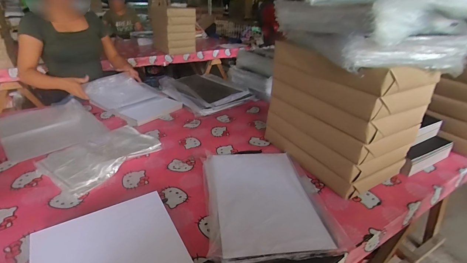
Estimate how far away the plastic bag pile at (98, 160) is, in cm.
84.6
